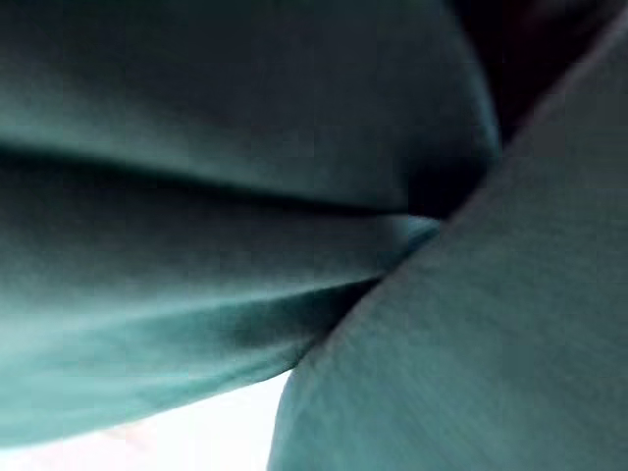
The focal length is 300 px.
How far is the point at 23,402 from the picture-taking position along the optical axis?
0.286 feet

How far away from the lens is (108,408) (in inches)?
3.93

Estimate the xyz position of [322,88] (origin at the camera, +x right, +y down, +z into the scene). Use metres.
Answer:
(0.000, -0.034, 0.064)

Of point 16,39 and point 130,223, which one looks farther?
point 130,223

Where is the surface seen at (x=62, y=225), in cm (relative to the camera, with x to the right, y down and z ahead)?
(-5.1, -0.4, 5.8)

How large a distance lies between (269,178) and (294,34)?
0.030 m

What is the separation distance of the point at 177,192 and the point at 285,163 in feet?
0.085

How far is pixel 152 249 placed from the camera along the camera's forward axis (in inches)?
2.60

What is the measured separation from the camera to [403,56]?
0.061 metres

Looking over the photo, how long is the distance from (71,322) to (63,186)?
0.102 feet

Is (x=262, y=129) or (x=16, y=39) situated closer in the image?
(x=16, y=39)

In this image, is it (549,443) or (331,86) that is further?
(331,86)

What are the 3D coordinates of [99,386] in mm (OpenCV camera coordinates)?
(-67, 43, 89)

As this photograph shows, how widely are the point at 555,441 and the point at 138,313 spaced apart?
82mm

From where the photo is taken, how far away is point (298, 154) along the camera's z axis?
0.075 m

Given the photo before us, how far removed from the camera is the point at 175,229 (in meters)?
0.067

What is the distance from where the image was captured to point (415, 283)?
0.073m

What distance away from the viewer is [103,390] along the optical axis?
0.301 feet

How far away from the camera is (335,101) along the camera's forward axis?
0.221 feet

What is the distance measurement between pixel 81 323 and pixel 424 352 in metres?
0.078

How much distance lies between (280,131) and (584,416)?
0.236 feet
